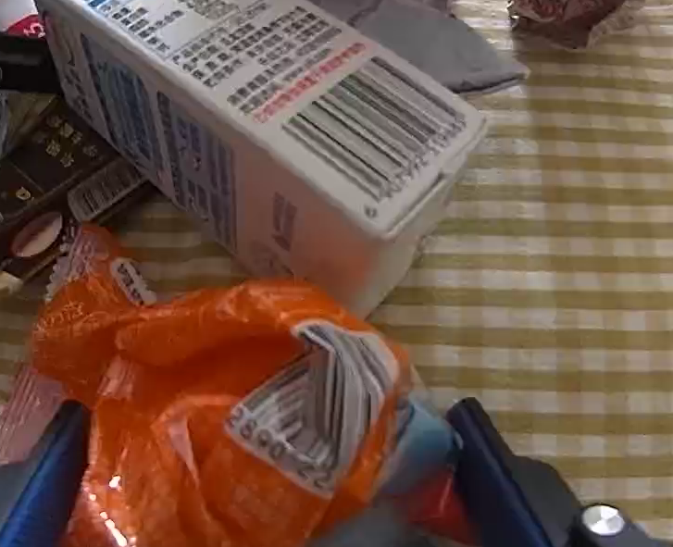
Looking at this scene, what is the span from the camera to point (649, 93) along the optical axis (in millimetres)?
150

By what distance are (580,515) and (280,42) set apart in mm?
100

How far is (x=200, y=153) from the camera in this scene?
0.111m

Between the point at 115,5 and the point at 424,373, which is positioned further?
the point at 424,373

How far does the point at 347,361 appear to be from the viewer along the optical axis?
0.086 meters

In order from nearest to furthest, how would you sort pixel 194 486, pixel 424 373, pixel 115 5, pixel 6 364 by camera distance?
pixel 194 486 < pixel 115 5 < pixel 424 373 < pixel 6 364

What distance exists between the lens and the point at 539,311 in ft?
0.438

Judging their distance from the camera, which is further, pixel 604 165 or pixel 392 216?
pixel 604 165

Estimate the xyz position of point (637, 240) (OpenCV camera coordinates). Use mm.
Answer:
(79, -8, 135)

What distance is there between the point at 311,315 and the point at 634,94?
128mm

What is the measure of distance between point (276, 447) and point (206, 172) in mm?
60

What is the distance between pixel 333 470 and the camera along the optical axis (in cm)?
8.3

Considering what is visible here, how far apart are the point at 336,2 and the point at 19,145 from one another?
109 mm

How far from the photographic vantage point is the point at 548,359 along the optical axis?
0.422 ft

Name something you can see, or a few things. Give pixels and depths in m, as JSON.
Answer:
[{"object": "blue-white milk carton", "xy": [256, 94], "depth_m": 0.098}, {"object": "orange plastic wrapper", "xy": [211, 420], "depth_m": 0.086}]

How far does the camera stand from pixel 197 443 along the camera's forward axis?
0.085 m

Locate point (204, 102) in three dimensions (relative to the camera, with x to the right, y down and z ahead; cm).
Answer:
(-2.4, -3.1, 9.9)

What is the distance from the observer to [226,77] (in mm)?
100
